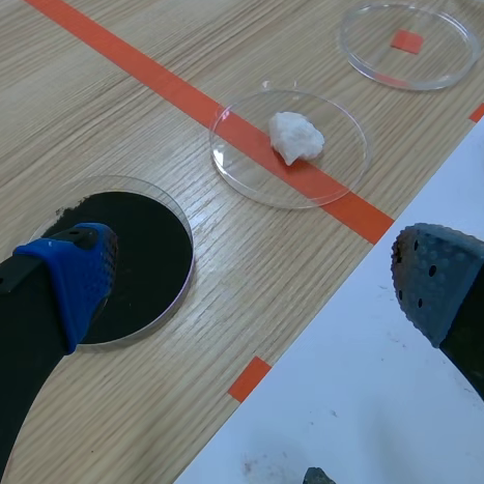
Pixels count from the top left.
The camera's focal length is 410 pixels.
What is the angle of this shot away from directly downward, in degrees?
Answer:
about 29 degrees
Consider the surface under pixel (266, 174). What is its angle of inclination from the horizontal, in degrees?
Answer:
about 1 degree
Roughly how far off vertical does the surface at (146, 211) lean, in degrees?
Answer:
about 86 degrees
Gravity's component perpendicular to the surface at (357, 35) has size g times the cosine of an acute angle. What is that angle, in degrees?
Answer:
about 1 degree
